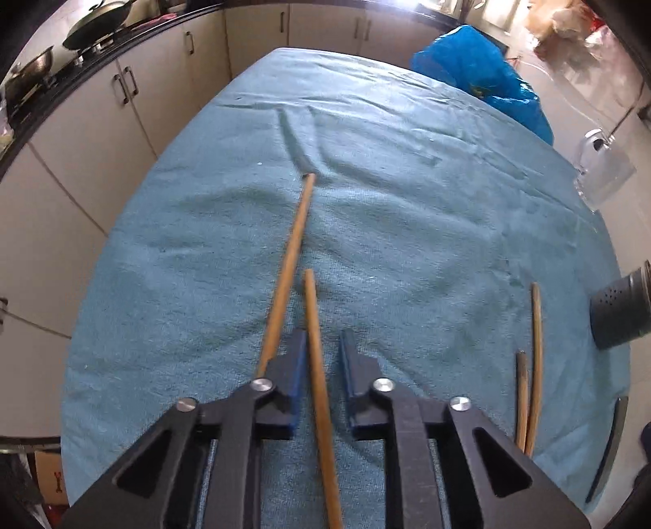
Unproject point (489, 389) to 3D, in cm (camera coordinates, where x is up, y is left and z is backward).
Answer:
(-7.7, -11.0, -12.5)

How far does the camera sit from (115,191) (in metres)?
0.630

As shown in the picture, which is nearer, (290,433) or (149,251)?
(290,433)

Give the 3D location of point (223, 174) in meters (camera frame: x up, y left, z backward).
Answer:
(0.073, 0.075, -0.166)

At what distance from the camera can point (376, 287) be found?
144 mm

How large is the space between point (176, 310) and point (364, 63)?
41.6 cm

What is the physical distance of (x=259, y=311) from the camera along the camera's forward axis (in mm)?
131

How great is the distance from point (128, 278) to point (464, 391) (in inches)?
8.88

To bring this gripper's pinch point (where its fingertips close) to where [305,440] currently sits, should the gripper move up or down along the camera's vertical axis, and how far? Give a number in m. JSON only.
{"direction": "down", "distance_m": 0.052}

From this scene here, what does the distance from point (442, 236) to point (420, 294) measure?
5.1 centimetres

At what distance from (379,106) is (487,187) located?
145mm

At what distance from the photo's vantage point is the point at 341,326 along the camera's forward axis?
0.438 feet

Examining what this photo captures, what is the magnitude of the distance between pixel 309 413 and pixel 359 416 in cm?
5.7

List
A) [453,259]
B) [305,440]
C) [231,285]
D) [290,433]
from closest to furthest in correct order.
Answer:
[290,433], [305,440], [231,285], [453,259]

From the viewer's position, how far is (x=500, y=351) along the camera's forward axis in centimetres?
13.6

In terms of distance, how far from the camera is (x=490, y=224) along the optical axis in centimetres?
17.8

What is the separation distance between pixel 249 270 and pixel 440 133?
244mm

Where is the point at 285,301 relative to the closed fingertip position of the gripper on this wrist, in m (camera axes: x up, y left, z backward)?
(0.019, 0.020, -0.003)

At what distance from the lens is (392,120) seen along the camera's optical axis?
21.9 centimetres

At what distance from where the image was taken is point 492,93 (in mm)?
454

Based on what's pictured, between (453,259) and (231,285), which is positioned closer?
(231,285)

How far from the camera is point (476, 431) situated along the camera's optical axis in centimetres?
5.3

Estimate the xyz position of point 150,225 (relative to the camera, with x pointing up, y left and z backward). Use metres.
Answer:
(0.033, 0.122, -0.143)

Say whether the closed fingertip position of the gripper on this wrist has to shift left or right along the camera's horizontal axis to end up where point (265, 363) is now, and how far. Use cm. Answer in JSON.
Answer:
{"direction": "left", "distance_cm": 3.0}

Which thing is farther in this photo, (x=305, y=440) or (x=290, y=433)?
(x=305, y=440)

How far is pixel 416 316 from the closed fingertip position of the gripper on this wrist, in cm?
5.7

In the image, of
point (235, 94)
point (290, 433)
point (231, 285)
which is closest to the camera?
point (290, 433)
